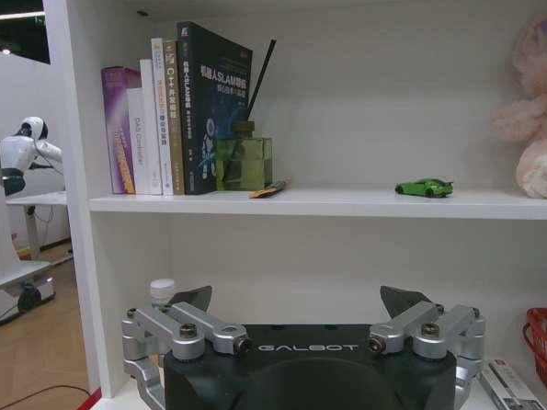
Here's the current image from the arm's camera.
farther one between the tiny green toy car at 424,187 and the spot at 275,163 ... spot at 275,163
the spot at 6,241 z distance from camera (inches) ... 97
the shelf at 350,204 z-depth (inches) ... 19
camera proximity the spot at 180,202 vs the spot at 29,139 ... spot at 180,202
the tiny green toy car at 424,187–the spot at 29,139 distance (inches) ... 120
